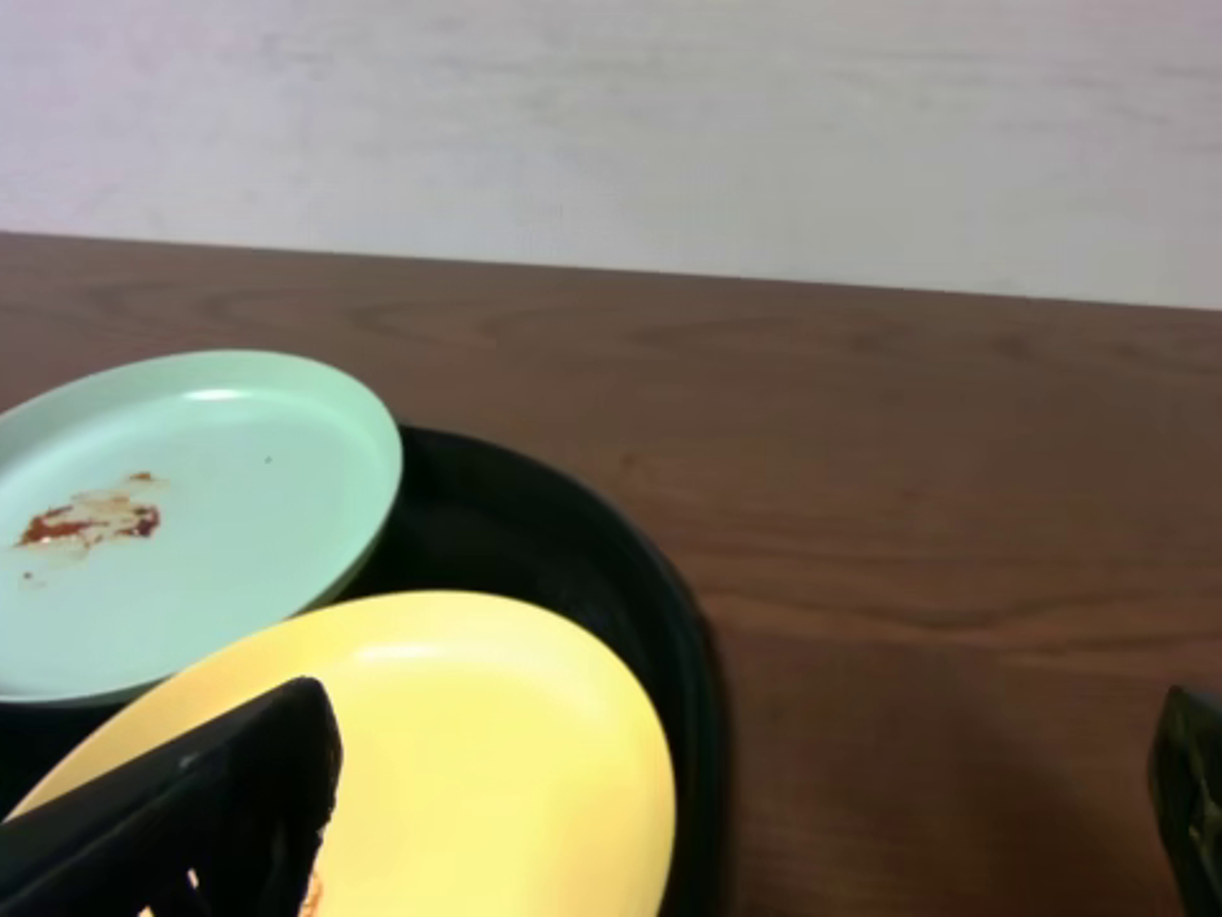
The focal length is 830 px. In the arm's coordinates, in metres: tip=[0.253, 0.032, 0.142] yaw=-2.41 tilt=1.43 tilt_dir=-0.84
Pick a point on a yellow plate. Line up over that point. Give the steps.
Yellow plate: at (505, 778)
Going straight down, the gripper lands: below the image
Error right in the image ≈ -0.076 m
Error up in the image ≈ 0.105 m
Image right, in the arm's axes = (cos(yaw), sin(yaw)) = (cos(-2.41), sin(-2.41)) = (-0.744, -0.668)
Image up, in the arm's axes = (-sin(yaw), cos(yaw)) = (0.668, -0.744)
Move = error right × image right + error up × image up = -0.076 × (-0.744, -0.668) + 0.105 × (0.668, -0.744) = (0.127, -0.027) m
Target = tip + move = (0.253, 0.032) + (0.127, -0.027) = (0.380, 0.005) m
Length of the move = √(0.127² + (-0.027)²) = 0.130 m
Lined up before moving (within 0.02 m)? 0.130 ≥ 0.02, so no
